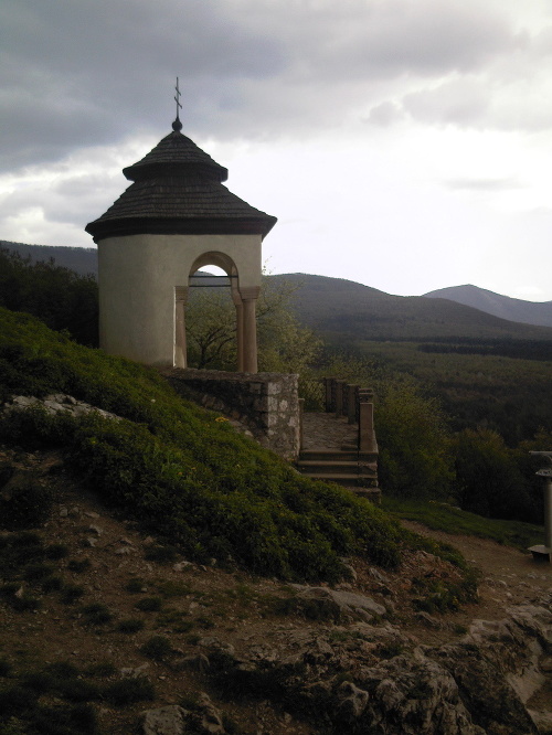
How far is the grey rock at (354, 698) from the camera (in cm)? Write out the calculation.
Opposite edges: (350, 682), (350, 720)
True size ≈ 25.3 cm
Size in pixels = 720 - 682 = 38 px
Focal length ≈ 640 px
Depth = focal length · true size / size in pixels = 640 · 25.3 / 38 = 426.1 cm
